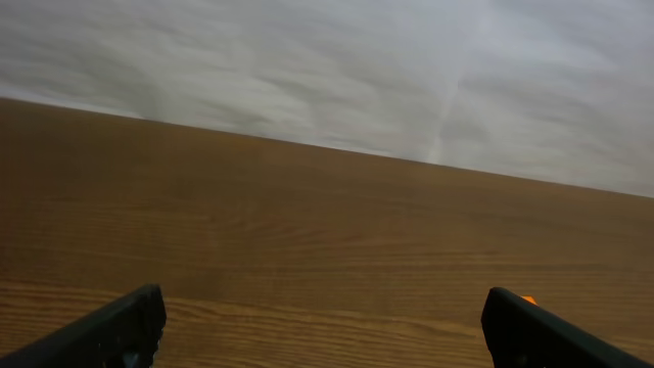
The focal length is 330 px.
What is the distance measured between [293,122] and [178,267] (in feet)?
1.212

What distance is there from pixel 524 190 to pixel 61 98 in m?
0.887

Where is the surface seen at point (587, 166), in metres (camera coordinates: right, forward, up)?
(0.557, 0.683, 0.039)

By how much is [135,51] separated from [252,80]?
20.1 centimetres

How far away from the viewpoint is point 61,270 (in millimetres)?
306

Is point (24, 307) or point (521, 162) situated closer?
point (24, 307)

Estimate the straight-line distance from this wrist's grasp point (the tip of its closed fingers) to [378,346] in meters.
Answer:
0.227

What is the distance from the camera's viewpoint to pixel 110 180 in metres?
0.436

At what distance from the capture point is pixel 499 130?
25.16 inches

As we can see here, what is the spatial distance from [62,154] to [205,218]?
0.254 meters

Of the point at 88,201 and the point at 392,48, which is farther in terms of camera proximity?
the point at 392,48

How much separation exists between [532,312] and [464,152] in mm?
642

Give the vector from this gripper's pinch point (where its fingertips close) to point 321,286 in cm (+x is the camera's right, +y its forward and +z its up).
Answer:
(0.2, 24.3, -6.9)

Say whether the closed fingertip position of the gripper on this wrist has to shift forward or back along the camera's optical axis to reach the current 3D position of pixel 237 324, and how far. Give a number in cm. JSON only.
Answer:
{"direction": "forward", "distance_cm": 19.0}

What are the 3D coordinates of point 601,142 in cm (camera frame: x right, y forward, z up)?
(56.3, 65.6, 8.5)

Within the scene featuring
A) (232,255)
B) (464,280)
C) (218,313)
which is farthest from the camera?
(464,280)

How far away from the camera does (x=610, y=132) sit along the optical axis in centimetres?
64.4

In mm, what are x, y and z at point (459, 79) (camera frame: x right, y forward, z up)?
(249, 587, 188)

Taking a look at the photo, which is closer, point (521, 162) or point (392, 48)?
point (392, 48)

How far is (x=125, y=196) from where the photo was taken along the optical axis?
1.358ft

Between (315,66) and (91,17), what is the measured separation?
370 mm

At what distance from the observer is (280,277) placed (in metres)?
0.340

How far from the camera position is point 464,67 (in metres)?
0.578

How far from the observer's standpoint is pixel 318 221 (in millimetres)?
435

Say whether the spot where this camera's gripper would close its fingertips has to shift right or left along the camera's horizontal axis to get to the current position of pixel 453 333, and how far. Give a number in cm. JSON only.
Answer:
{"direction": "right", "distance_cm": 12.7}

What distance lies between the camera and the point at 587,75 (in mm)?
586

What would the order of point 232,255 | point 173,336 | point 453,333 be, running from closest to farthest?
1. point 173,336
2. point 453,333
3. point 232,255
